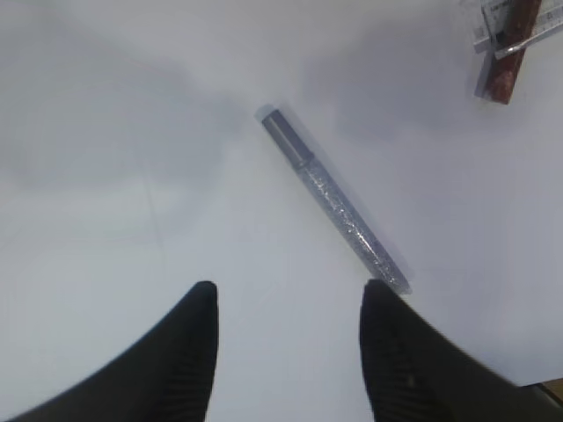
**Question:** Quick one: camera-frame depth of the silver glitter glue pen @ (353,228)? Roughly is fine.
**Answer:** 0.24 metres

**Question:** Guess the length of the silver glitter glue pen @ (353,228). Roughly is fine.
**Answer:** 0.13 metres

